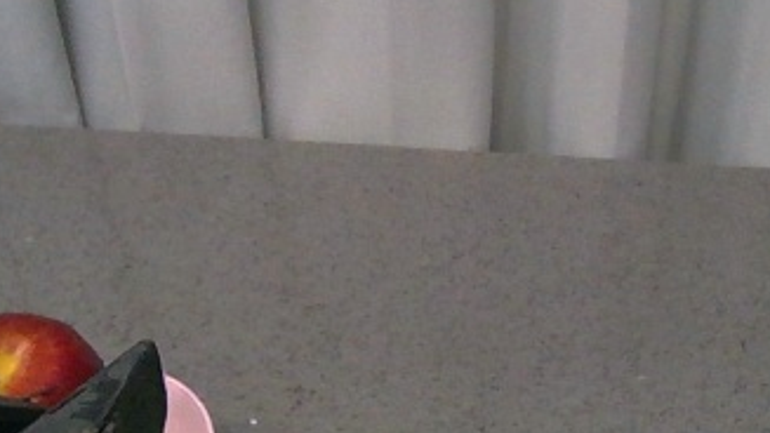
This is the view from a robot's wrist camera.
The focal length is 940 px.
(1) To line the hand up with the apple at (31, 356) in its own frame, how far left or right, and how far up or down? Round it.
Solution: left 17 cm / down 18 cm
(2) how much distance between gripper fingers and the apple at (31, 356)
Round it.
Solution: ~32 cm
